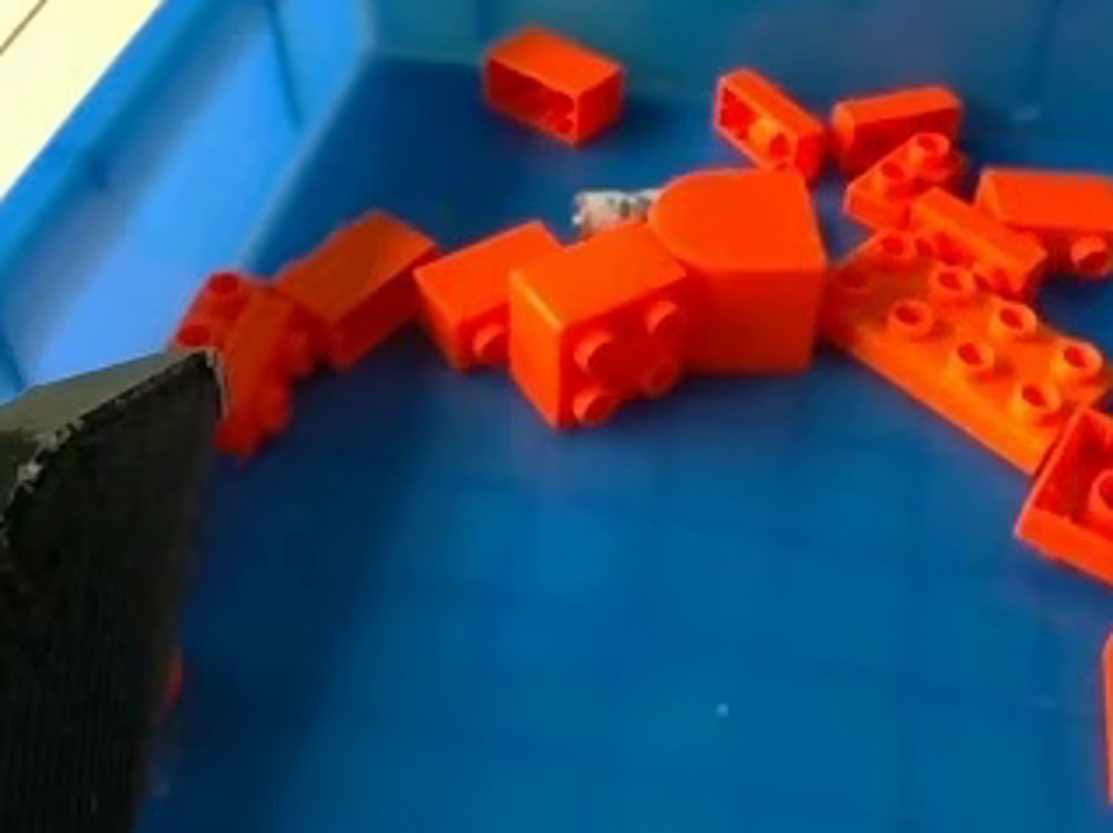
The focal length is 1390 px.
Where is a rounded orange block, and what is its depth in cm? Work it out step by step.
Pixel: (740, 232)
Opposite edges: (740, 173), (740, 372)
Size in pixels = 372 - 173 = 199 px
True size ≈ 4.0 cm
Depth = focal length * true size / size in pixels = 1390 * 4.0 / 199 = 27.9 cm
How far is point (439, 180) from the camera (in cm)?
32.7
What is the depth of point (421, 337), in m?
0.284
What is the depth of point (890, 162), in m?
0.316
